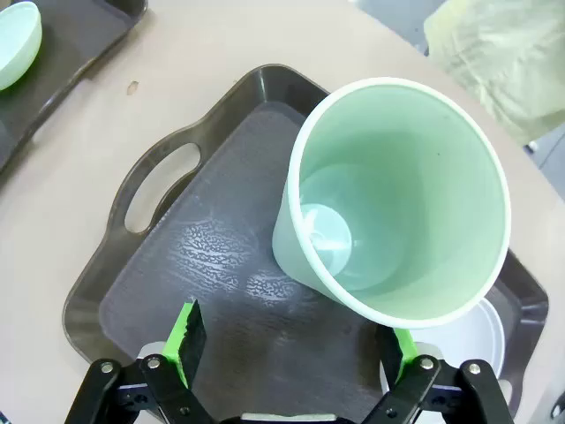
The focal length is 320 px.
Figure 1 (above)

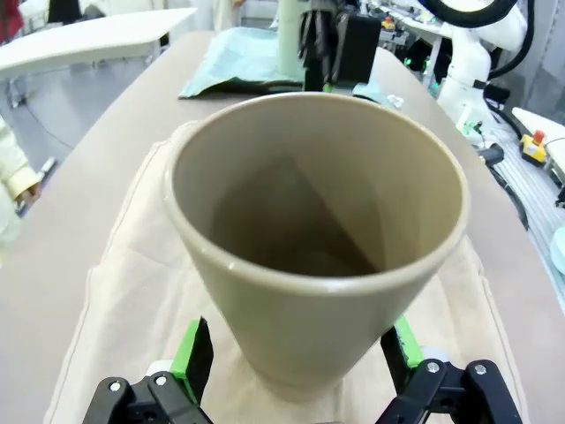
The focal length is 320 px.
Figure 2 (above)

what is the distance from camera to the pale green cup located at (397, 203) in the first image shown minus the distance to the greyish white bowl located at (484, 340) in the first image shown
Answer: -0.089 metres
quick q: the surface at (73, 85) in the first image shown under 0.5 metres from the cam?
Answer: Yes
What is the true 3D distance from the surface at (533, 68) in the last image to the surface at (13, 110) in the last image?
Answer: 5.331 metres
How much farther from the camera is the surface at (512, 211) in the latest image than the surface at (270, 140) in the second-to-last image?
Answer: 0.092 metres
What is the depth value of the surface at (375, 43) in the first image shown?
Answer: 0.306 metres
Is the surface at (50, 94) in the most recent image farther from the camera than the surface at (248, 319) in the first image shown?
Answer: Yes
